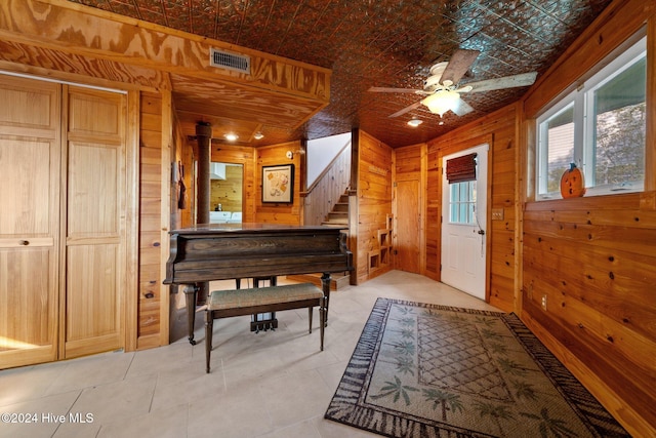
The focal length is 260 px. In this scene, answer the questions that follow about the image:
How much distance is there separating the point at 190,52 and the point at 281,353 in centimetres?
243

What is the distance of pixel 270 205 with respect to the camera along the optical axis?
17.5 ft

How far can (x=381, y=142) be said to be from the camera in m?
4.79

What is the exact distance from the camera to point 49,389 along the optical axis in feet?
5.33

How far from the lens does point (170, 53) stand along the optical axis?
6.15 feet

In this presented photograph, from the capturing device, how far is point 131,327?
2084 millimetres

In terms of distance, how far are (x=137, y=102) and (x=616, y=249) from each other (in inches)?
136

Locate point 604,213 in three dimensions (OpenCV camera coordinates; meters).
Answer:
(1.72, -0.03, 1.61)

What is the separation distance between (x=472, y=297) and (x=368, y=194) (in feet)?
7.06

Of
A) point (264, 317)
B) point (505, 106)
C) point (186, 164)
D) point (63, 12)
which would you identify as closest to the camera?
point (63, 12)

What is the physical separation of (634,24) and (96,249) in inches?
151

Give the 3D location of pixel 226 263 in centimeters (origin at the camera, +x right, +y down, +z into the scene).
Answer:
(-75, 32, 189)

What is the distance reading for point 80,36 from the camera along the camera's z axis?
166 cm

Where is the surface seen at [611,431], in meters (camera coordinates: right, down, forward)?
(1.50, 1.13, 1.37)

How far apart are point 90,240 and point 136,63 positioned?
4.49ft

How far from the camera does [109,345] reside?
2.05 metres

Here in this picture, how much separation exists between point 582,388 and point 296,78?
3.12 meters

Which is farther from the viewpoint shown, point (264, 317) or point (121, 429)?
point (264, 317)

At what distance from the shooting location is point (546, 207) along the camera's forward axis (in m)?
2.33

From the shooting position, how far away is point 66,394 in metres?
1.58

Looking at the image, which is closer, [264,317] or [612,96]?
[612,96]

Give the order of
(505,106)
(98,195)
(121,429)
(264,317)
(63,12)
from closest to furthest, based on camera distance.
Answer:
(121,429), (63,12), (98,195), (264,317), (505,106)
